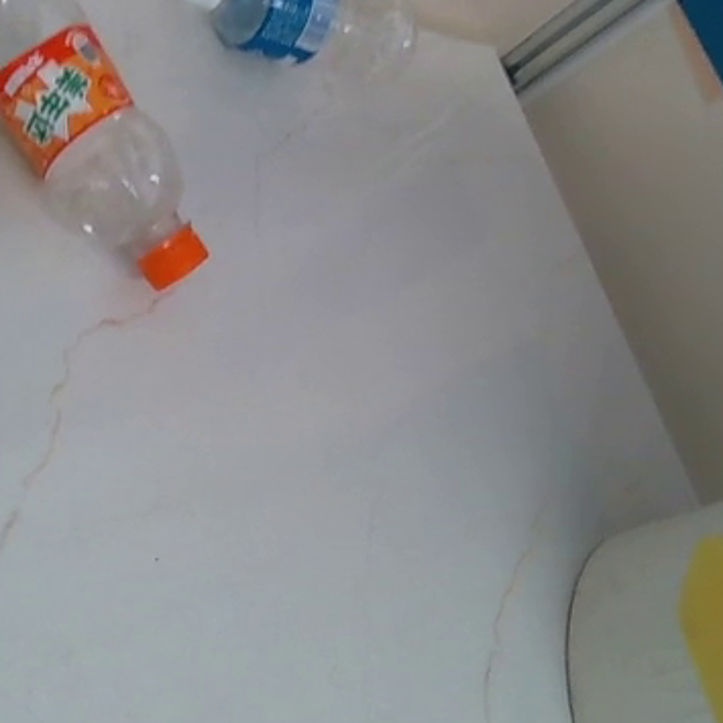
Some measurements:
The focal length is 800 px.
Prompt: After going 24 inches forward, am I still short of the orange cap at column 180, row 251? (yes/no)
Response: No

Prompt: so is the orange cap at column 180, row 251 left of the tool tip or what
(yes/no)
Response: Yes

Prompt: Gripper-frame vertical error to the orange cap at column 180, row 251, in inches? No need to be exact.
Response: 3 inches down

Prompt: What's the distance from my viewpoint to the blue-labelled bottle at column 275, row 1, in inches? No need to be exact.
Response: 18 inches

